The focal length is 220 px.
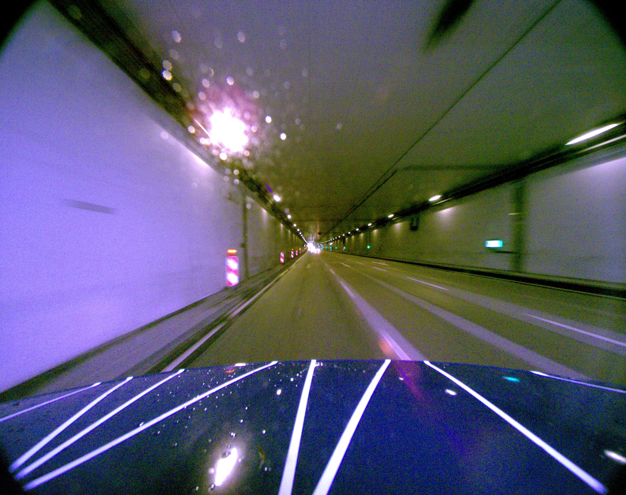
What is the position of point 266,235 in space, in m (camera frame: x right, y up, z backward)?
(-3.27, 0.98, -15.14)

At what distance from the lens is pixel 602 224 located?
712 centimetres

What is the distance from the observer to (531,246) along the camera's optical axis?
944 cm

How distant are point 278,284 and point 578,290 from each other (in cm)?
1021

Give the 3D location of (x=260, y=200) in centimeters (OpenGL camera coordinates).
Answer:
(-320, 296, -1316)

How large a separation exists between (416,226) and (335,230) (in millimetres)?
27516

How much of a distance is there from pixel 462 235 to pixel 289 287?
37.7 ft

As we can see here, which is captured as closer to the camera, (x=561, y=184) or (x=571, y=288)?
(x=571, y=288)

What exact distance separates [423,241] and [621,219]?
11.8 meters

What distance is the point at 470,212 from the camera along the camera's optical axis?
42.7 ft

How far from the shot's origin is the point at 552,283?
7.44 m

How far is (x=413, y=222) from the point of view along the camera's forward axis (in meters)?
19.9

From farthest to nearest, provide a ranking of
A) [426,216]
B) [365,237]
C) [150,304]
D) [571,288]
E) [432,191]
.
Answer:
[365,237], [426,216], [432,191], [571,288], [150,304]

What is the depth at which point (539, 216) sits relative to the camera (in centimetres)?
909

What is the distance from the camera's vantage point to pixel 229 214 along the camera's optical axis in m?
8.54

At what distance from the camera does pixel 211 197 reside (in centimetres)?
698

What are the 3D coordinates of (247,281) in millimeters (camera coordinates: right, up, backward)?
(-3169, -1499, -10467)

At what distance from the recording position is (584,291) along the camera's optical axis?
20.6ft

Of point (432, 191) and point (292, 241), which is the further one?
point (292, 241)

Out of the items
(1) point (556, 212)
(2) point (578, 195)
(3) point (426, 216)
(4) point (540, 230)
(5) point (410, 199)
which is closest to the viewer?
(2) point (578, 195)

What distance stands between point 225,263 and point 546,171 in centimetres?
1303

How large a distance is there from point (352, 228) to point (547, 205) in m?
33.7

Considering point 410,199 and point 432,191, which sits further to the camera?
point 410,199
